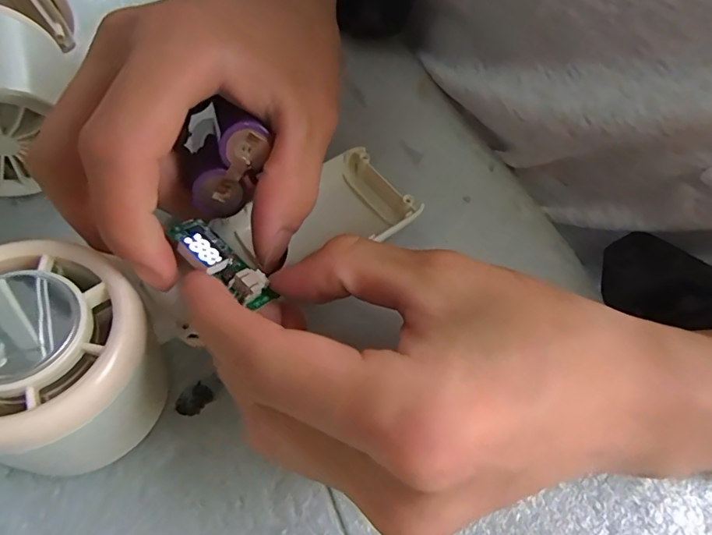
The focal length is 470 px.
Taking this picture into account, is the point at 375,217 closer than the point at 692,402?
No

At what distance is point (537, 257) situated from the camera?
203mm

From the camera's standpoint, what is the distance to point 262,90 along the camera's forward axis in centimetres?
14.6

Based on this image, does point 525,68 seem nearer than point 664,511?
No

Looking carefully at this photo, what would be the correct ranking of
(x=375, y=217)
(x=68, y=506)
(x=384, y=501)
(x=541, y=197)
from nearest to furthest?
(x=384, y=501) < (x=68, y=506) < (x=375, y=217) < (x=541, y=197)

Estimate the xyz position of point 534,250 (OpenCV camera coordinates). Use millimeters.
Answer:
(78, -7, 205)

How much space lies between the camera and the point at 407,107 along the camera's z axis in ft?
0.797

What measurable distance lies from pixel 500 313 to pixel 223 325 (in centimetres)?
6.8

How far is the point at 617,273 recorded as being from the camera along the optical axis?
0.194 metres

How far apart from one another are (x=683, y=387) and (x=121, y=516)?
168 mm

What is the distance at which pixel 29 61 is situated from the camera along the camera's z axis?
19.7 centimetres

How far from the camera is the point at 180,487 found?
0.150 m

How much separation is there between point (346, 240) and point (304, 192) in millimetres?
25

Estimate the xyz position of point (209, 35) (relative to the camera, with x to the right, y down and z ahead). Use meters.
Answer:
(-0.040, -0.064, 0.129)

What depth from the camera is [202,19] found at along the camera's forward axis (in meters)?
0.129

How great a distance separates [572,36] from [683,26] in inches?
1.62

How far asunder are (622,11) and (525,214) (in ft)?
0.280

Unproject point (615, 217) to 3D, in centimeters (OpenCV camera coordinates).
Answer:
(10.9, -2.1, 19.7)

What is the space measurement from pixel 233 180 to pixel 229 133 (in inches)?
0.62

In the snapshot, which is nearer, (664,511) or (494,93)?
(664,511)

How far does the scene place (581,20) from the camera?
16.8 centimetres

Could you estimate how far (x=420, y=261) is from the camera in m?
0.129

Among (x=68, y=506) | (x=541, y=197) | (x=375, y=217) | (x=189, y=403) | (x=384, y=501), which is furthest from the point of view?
(x=541, y=197)
